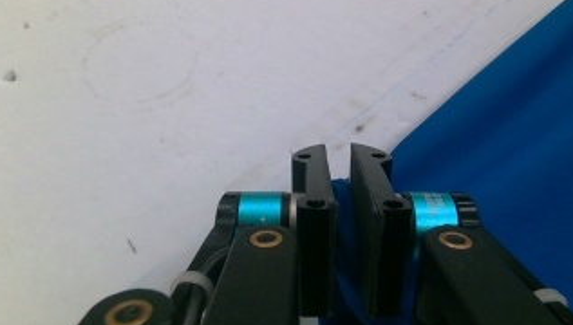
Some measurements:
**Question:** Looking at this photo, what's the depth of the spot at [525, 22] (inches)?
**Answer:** 7.7

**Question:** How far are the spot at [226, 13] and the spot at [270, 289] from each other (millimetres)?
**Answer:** 168

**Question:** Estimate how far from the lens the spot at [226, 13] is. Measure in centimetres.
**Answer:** 19.7

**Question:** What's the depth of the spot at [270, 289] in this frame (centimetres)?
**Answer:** 6.0

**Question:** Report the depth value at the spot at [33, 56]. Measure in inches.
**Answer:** 7.2

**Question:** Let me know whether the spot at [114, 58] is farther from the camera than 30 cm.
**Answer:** No

